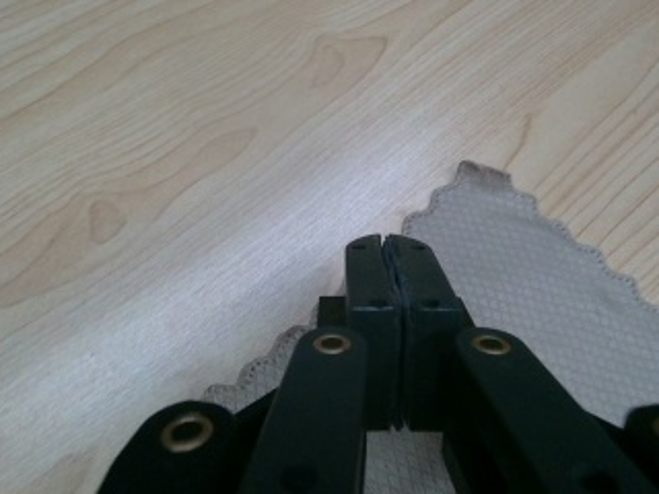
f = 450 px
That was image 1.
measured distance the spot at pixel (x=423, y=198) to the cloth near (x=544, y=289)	5 centimeters
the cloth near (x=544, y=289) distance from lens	13 centimeters
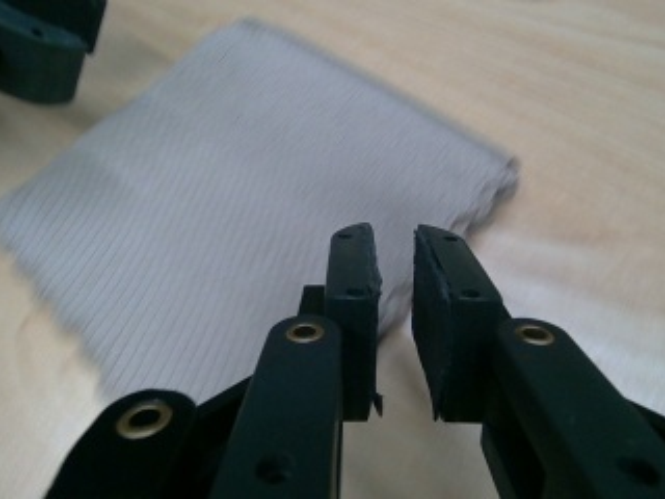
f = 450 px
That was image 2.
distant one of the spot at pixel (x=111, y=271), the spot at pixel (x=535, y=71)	the spot at pixel (x=535, y=71)
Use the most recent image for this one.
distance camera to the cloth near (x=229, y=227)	15 centimeters
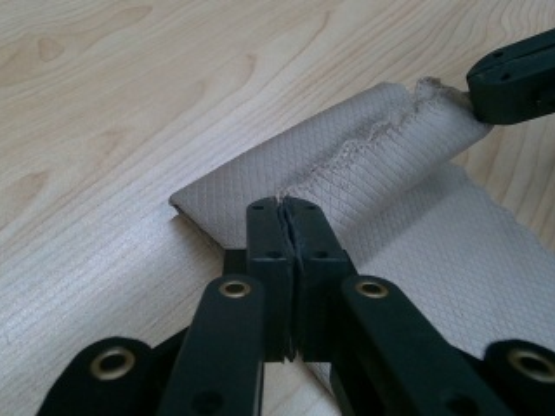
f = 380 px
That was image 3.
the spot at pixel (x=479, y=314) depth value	15 centimeters
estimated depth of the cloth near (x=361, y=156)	12 centimeters
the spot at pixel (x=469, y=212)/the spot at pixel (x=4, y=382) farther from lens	the spot at pixel (x=469, y=212)
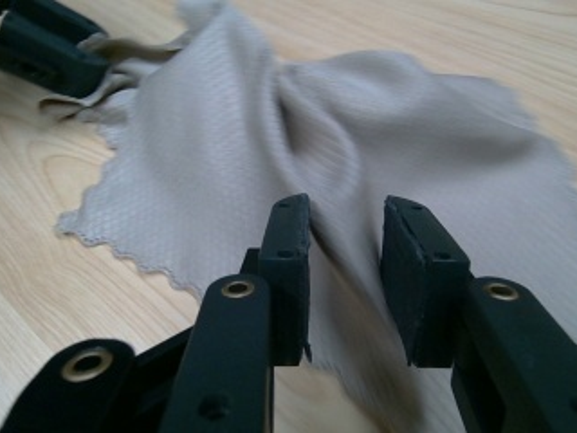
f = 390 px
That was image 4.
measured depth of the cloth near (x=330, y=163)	13 centimeters
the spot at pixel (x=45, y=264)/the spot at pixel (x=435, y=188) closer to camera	the spot at pixel (x=435, y=188)
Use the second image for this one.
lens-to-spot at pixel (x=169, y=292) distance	14 centimeters
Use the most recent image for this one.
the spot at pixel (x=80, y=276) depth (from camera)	15 centimeters
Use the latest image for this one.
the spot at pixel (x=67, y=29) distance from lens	19 centimeters
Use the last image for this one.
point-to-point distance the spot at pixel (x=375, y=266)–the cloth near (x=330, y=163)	4 centimeters
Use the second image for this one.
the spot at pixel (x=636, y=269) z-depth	13 centimeters
